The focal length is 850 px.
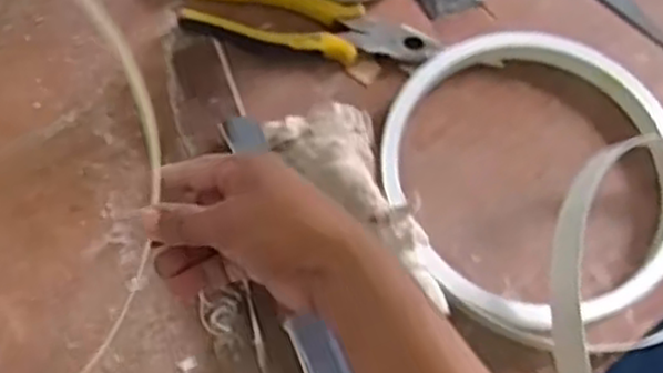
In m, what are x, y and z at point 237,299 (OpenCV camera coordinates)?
(-0.069, 0.082, 0.616)

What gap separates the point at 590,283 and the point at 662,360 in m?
0.870

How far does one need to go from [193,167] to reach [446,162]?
0.727ft

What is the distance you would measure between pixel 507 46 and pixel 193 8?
251 mm

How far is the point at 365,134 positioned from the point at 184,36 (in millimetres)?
170

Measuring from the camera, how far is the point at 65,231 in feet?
2.061

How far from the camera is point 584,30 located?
2.468 ft

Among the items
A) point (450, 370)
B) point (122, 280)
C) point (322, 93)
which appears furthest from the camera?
point (322, 93)

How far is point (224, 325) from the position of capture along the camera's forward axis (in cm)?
60.7

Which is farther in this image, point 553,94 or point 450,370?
point 553,94

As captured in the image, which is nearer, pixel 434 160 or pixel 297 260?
pixel 297 260

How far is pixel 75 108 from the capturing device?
2.176ft

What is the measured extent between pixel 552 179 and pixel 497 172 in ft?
0.152

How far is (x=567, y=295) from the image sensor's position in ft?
1.959

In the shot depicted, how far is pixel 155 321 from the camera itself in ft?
1.995

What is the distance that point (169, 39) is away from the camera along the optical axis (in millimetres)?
683

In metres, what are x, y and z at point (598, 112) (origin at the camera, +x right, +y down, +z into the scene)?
(0.210, -0.059, 0.708)

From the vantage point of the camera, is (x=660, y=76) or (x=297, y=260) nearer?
(x=297, y=260)

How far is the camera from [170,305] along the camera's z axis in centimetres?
61.2

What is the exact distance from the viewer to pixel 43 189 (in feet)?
2.090

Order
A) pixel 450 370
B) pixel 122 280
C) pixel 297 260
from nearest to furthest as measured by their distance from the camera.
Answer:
1. pixel 450 370
2. pixel 297 260
3. pixel 122 280

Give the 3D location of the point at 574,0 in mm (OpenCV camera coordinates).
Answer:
(204, -158, 751)

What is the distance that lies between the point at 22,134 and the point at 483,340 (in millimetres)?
384
